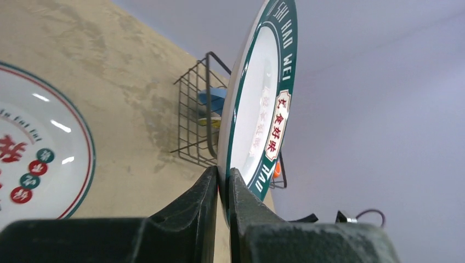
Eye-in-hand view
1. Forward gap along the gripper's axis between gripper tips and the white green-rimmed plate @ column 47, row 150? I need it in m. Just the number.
0.092
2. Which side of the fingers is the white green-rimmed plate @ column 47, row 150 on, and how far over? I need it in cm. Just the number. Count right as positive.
-22.1
